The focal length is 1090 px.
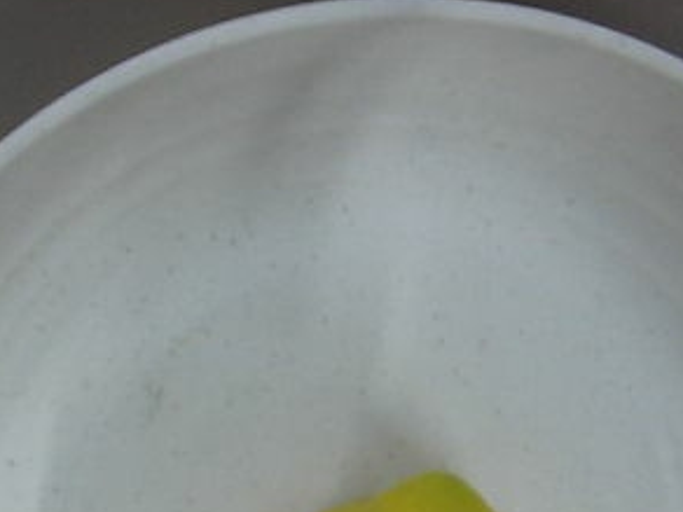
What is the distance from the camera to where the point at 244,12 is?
18.6 cm

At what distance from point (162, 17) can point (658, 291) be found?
0.10m

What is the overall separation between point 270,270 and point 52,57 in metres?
0.05

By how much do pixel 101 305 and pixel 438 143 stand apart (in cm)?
6.3

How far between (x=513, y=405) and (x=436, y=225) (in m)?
0.04

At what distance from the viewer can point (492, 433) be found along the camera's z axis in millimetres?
196

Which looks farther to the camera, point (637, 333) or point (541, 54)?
point (637, 333)

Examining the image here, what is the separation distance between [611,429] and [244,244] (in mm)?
74

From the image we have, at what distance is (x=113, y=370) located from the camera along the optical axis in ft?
0.62

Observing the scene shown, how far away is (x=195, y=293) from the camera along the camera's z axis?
0.19 metres

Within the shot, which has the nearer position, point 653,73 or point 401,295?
point 653,73

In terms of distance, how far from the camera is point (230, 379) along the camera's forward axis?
19.0cm

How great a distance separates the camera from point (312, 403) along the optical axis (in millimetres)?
192

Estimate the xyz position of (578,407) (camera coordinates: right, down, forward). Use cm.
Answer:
(4.3, 2.7, 19.6)

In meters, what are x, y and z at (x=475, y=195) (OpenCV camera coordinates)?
(0.023, -0.010, 0.188)

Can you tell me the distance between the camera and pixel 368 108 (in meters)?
0.18

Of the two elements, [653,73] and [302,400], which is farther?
[302,400]

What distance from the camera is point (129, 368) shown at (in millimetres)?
188

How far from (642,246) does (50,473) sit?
0.11 metres

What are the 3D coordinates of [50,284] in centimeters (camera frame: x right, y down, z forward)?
(-4.9, 0.5, 18.2)

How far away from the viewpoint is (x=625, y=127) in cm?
17.9
